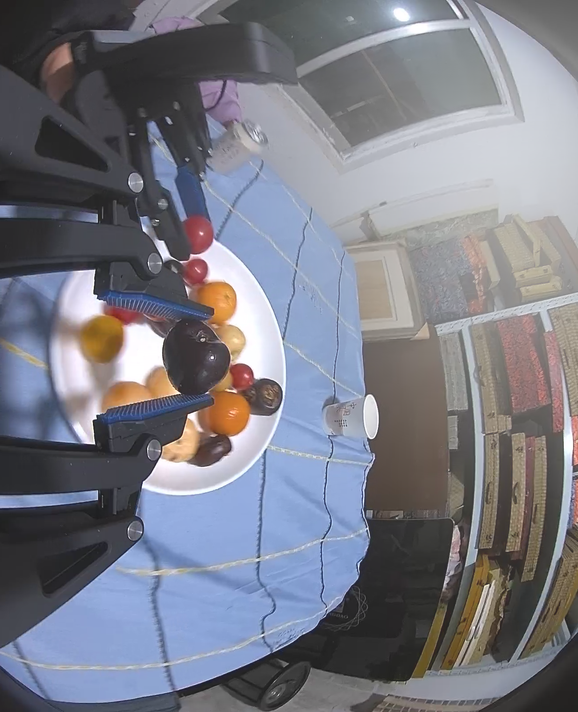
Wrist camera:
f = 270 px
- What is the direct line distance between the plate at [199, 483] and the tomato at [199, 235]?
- approx. 20.4 centimetres
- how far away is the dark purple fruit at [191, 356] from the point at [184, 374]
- approx. 0.8 centimetres
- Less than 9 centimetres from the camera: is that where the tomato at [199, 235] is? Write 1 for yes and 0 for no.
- 0
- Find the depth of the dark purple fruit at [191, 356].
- approx. 10.7 centimetres
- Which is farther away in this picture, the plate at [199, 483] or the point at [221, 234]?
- the point at [221, 234]
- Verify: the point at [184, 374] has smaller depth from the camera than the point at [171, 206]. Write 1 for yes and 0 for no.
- 1
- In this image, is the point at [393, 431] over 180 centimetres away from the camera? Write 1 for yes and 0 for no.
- 0
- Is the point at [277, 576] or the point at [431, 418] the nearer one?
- the point at [277, 576]
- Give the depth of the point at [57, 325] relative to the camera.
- approx. 14.6 centimetres
